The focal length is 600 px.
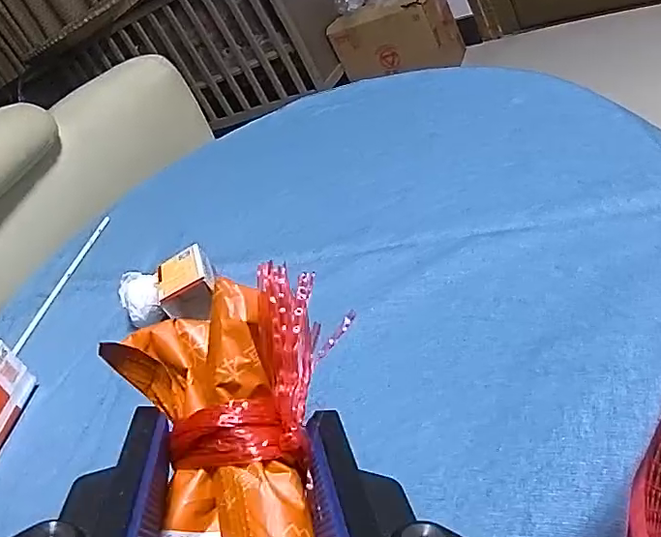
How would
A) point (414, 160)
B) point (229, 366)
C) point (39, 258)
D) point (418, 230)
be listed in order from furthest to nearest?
1. point (39, 258)
2. point (414, 160)
3. point (418, 230)
4. point (229, 366)

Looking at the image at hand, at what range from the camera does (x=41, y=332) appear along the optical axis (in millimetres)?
631

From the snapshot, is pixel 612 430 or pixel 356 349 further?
pixel 356 349

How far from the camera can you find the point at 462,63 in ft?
8.045

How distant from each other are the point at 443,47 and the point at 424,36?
0.125 m

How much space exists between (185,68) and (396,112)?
6.460 feet

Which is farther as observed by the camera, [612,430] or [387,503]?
[612,430]

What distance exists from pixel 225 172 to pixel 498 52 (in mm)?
1983

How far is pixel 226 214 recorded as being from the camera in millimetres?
662

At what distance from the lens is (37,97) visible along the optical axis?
10.249 feet

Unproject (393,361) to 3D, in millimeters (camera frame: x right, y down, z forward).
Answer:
(40, 58, 371)

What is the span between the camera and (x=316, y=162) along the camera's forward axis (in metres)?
0.668

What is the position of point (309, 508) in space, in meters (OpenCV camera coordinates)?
(-0.003, 0.043, 0.100)

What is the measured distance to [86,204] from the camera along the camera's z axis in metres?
0.972

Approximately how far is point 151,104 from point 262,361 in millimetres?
1112

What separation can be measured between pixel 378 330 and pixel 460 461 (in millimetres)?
130

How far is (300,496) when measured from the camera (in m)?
0.100

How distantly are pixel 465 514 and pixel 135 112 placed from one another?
1.019 meters

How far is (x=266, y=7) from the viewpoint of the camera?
2.113 meters

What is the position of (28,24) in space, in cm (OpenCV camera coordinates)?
(-183.4, -155.0, 314.2)

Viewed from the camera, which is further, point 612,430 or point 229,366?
point 612,430

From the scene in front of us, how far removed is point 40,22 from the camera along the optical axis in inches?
122.99

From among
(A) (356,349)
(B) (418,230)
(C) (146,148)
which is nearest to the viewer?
(A) (356,349)
